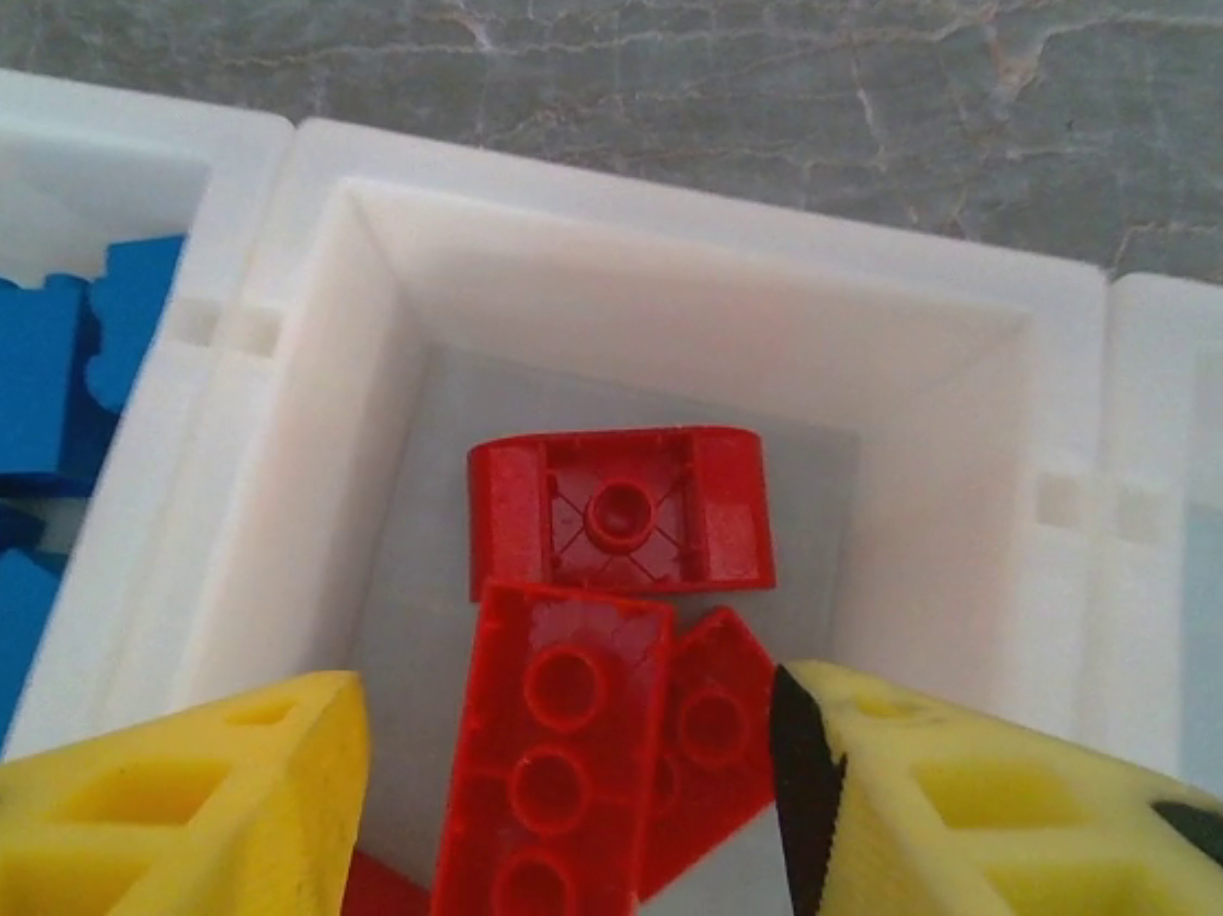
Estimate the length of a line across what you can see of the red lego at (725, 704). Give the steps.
Real span ≈ 3.7 cm
Edge pixels: (704, 853), (738, 616)
Span in the image = √((738 − 704)² + (853 − 616)²) = 239 px
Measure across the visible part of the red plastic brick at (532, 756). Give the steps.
Real span ≈ 3.1 cm
Edge pixels: (459, 746), (652, 774)
Span in the image = √((652 − 459)² + (774 − 746)²) = 195 px
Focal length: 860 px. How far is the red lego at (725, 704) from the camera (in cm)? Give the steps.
Distance = focal length × real span / span in the image = 860 × 3.7 / 239 = 13.3 cm
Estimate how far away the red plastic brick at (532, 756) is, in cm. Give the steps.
Distance = focal length × real span / span in the image = 860 × 3.1 / 195 = 13.7 cm
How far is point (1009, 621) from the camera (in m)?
0.109
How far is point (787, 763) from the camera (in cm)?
8.7
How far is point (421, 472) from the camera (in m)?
0.191
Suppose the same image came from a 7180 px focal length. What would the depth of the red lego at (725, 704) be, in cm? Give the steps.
Distance = focal length × real span / span in the image = 7180 × 3.7 / 239 = 111.2 cm
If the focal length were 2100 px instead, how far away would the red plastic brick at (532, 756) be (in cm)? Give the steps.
Distance = focal length × real span / span in the image = 2100 × 3.1 / 195 = 33.4 cm
